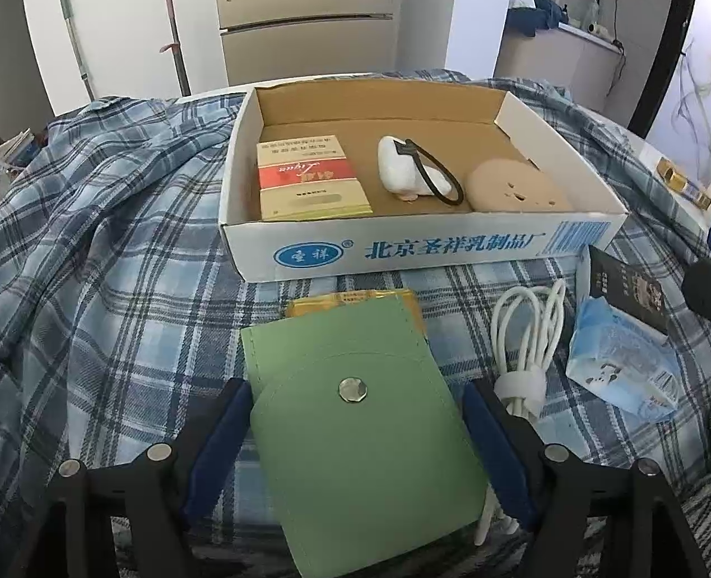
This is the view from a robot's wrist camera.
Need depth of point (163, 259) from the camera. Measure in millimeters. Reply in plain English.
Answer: Along the camera's viewing axis, point (163, 259) is 183 mm out.
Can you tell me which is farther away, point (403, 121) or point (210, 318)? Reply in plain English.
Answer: Of point (403, 121) and point (210, 318), the more remote from the camera is point (403, 121).
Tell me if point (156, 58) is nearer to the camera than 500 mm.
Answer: Nope.
